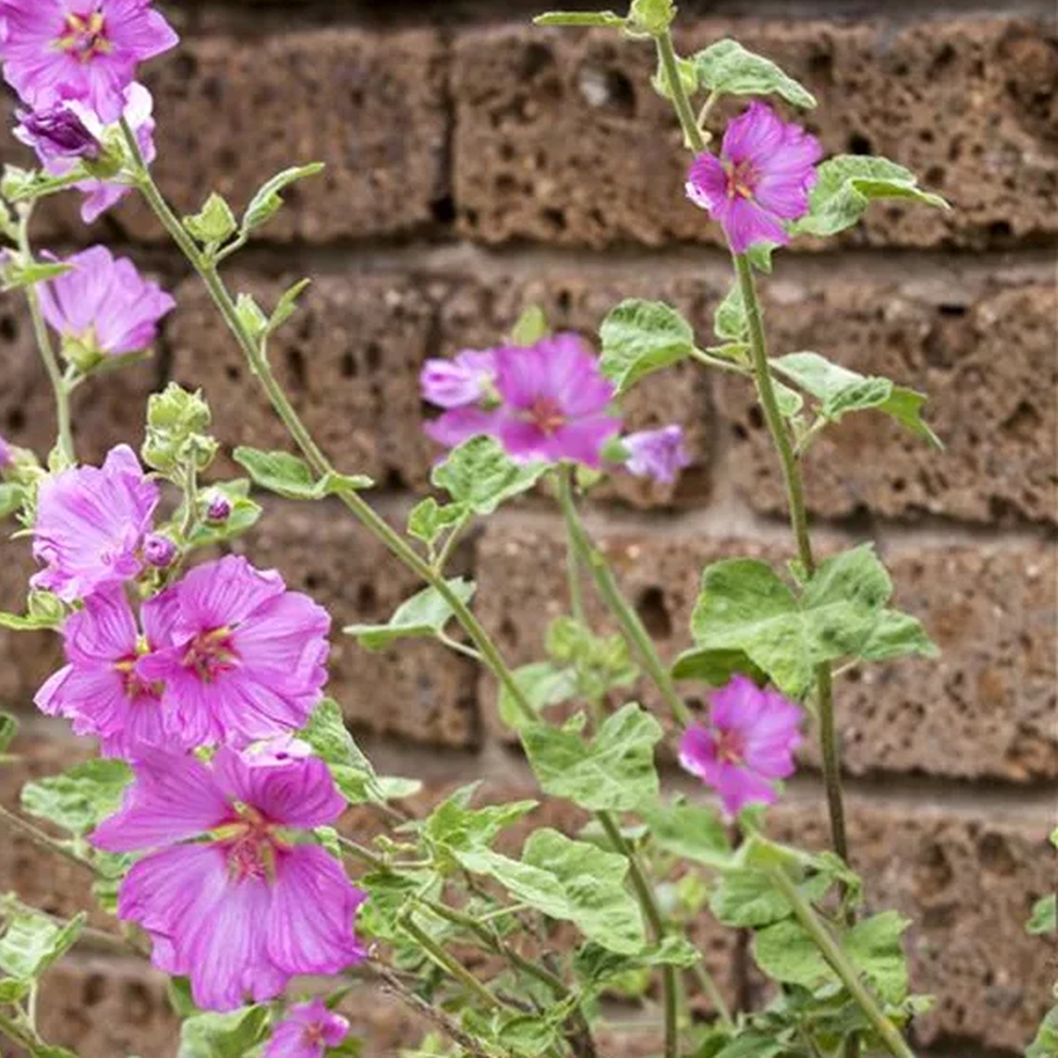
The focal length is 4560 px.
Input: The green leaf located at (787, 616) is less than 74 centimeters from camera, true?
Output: Nope.
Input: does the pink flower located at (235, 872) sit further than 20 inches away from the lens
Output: Yep.
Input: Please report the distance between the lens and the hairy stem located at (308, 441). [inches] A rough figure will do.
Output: 61 inches.
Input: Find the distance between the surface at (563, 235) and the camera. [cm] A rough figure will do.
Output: 200 centimeters.
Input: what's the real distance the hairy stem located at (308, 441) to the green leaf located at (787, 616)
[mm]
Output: 174 millimeters.
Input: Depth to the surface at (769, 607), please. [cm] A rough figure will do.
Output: 156 centimeters.
